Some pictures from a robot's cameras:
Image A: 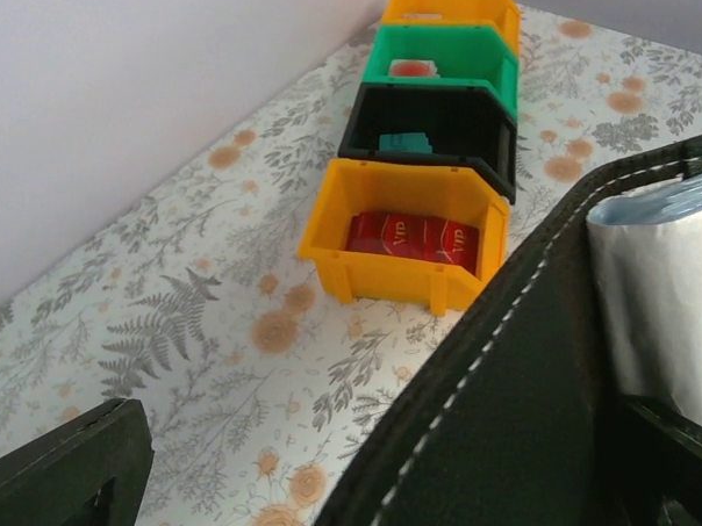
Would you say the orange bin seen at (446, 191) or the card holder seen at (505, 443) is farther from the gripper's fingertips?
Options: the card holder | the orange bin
the orange bin
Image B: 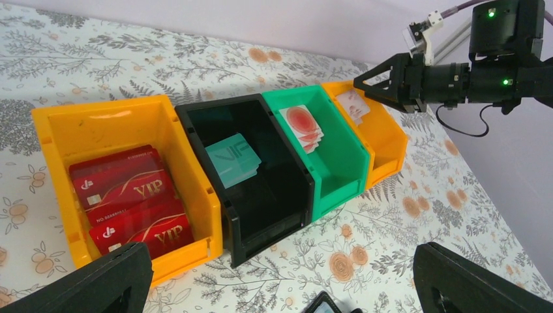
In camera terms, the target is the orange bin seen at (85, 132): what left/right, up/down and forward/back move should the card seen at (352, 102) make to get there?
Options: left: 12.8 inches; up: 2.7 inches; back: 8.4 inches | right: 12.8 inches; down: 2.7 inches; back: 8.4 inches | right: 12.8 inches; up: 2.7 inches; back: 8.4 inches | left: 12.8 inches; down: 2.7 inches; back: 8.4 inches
left: 12.8 inches; down: 2.7 inches; back: 8.4 inches
